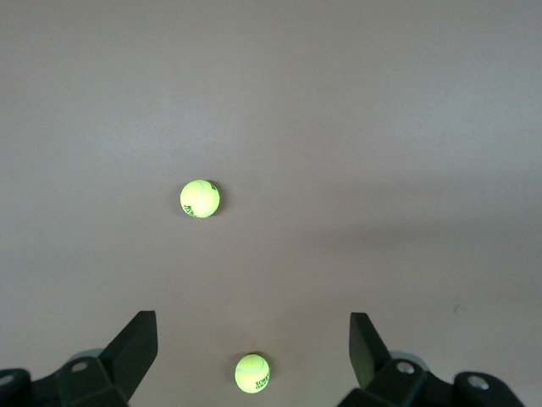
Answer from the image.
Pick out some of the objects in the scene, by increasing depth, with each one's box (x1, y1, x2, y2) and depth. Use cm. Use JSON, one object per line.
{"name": "yellow tennis ball", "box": [180, 180, 220, 218], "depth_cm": 56.3}
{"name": "yellow tennis ball", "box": [235, 354, 270, 393], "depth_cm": 62.1}

